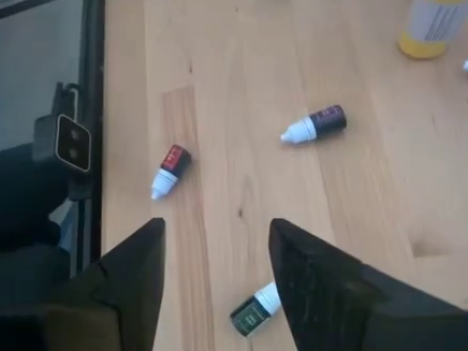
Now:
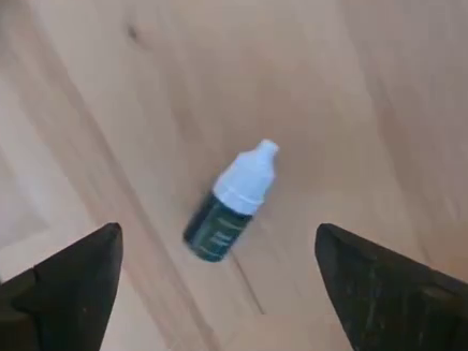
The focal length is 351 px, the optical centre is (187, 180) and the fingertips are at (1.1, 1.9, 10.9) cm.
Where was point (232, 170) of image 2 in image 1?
[267, 287]
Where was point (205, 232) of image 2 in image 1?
[244, 313]
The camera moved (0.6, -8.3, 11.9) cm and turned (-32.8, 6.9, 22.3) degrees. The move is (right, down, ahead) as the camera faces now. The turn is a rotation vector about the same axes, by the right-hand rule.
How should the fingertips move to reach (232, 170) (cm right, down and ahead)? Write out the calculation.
Match in image 1: (267, 287)
Lens distortion: small
Without the rotation = (267, 287) rotated by (32.8, -6.9, -22.3) degrees = (219, 55)
Disparity in y = 55 - 170 = -115 px
Pixels from centre = 55 - 180 = -125 px
Depth = (focal length × move down - pixels from centre × move ahead) / disparity = (351 × (-8.3) - (-125) × 11.9) / (-115) = (-2913.3 - (-1487.5)) / (-115) = -1425.8 / (-115) = 12.4 cm
Right of the camera = (x - centre x) × depth / focal length = (232 - 187) × 12.4 / 351 = 1.6 cm
Down from the camera = (y - centre y) × depth / focal length = (170 - 180) × 12.4 / 351 = -0.4 cm
Offset = (right, down, depth) - fingertips = (1.6, -0.4, 12.4) - (1.1, 1.9, 10.9) = (0.5, -2.3, 1.5) cm
Between the fingers? no
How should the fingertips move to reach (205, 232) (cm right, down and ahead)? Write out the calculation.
Match in image 1: (244, 313)
Lens distortion: small
Without the rotation = (244, 313) rotated by (32.8, -6.9, -22.3) degrees = (205, 87)
Disparity in y = 87 - 232 = -145 px
Pixels from centre = 87 - 180 = -93 px
Depth = (focal length × move down - pixels from centre × move ahead) / disparity = (351 × (-8.3) - (-93) × 11.9) / (-145) = (-2913.3 - (-1106.7)) / (-145) = -1806.6 / (-145) = 12.5 cm
Right of the camera = (x - centre x) × depth / focal length = (205 - 187) × 12.5 / 351 = 0.6 cm
Down from the camera = (y - centre y) × depth / focal length = (232 - 180) × 12.5 / 351 = 1.9 cm
Offset = (right, down, depth) - fingertips = (0.6, 1.9, 12.5) - (1.1, 1.9, 10.9) = (-0.5, 0.0, 1.6) cm
Between the fingers? maybe
